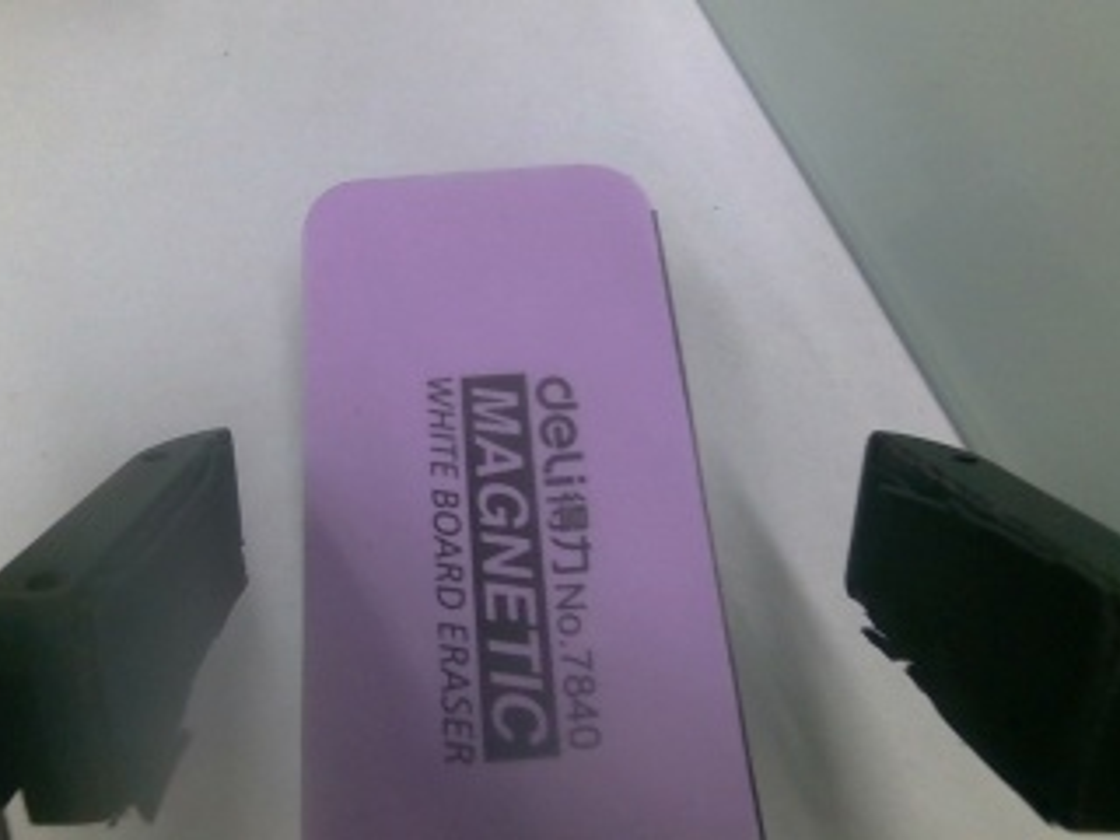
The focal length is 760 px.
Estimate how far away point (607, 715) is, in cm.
8.5
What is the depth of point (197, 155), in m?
0.15
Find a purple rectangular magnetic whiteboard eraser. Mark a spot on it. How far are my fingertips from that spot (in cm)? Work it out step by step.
Where the fingertips would meet: pixel (535, 463), depth ≈ 11.2 cm
Purple rectangular magnetic whiteboard eraser: pixel (523, 701), depth ≈ 8.6 cm
Ahead = object depth - fingertip depth = 8.6 - 11.2 = -2.6 cm
Right of the fingertips ≈ -0.3 cm
Down from the fingertips ≈ 2.5 cm
Total distance = √(ahead² + right² + down²) = √((-2.6)² + (-0.3)² + 2.5²) = 3.6 cm
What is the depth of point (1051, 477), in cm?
11.4
